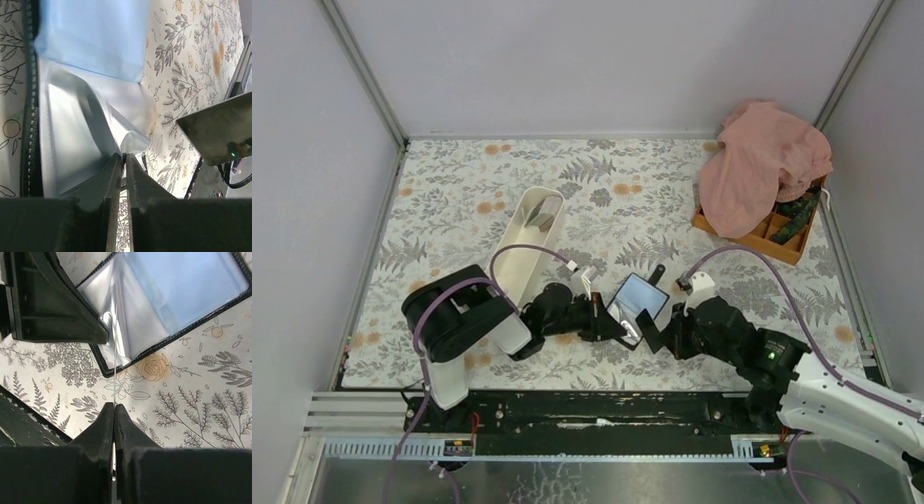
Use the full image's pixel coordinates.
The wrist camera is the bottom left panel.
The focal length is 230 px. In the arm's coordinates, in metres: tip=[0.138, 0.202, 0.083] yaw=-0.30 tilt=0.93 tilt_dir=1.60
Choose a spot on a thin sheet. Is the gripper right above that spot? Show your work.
Thin sheet: at (114, 372)
Going straight down, the gripper lands at: (148, 398)
Error right in the image ≈ -0.035 m
Error up in the image ≈ 0.026 m
Image right, in the arm's axes = (cos(yaw), sin(yaw)) = (cos(-0.30), sin(-0.30)) = (0.955, -0.296)
Image up, in the arm's axes = (-sin(yaw), cos(yaw)) = (0.296, 0.955)
Move = error right × image right + error up × image up = -0.035 × (0.955, -0.296) + 0.026 × (0.296, 0.955) = (-0.026, 0.035) m
New position = tip + move = (0.138, 0.202) + (-0.026, 0.035) = (0.112, 0.237) m
Distance to move = √((-0.026)² + 0.035²) = 0.044 m
Lined up (within 0.02 m)? 0.044 ≥ 0.02, so no
